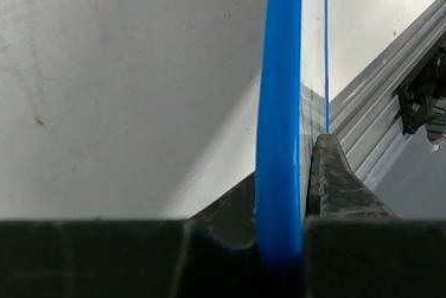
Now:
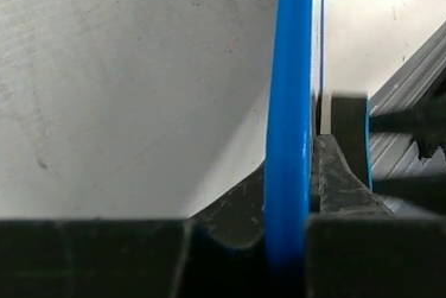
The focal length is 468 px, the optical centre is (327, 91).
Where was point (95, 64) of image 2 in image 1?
[95, 20]
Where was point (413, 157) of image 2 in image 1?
[397, 133]
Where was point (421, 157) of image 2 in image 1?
[405, 132]
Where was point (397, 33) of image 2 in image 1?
[390, 9]
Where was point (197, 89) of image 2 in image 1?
[195, 52]
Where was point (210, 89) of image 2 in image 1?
[208, 53]
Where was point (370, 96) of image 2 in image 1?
[361, 70]
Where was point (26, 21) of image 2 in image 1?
out of view
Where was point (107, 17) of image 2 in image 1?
out of view
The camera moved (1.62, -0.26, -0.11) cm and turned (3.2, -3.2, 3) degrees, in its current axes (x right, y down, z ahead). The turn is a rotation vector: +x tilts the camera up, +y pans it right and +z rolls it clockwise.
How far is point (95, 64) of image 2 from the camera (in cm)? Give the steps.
Match in image 1: (95, 20)
Lens distortion: small
Without the rotation = (95, 20) rotated by (-3.2, 3.2, -3) degrees = (125, 59)
Disparity in x = 125 - 95 = 30 px
Pixels from centre = 125 - 327 = -202 px
Depth = (focal length · move right - pixels from centre · move ahead) / disparity = (468 · 1.62 - (-202) · (-0.11)) / 30 = (758.16 - 22.22) / 30 = 735.94 / 30 = 24.5 cm
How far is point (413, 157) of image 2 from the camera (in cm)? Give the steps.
Match in image 1: (397, 133)
Lens distortion: small
Without the rotation = (397, 133) rotated by (-3.2, 3.2, -3) degrees = (427, 156)
Disparity in x = 427 - 413 = 14 px
Pixels from centre = 427 - 327 = 100 px
Depth = (focal length · move right - pixels from centre · move ahead) / disparity = (468 · 1.62 - 100 · (-0.11)) / 14 = (758.16 - (-11)) / 14 = 769.16 / 14 = 54.9 cm
